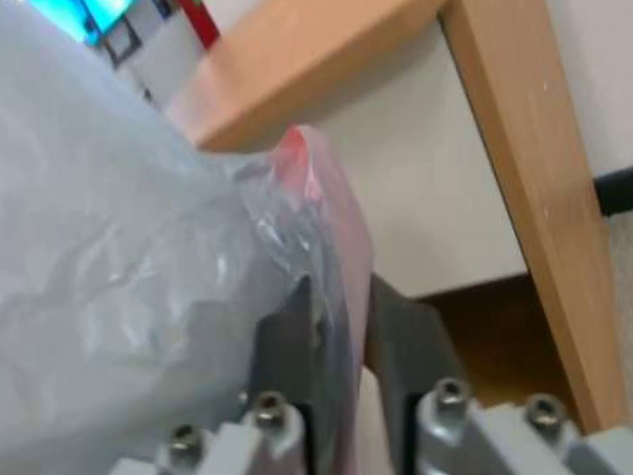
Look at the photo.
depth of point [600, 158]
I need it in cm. 63 cm
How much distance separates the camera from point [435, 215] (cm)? 31 cm
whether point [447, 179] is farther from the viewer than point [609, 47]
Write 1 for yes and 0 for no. 0
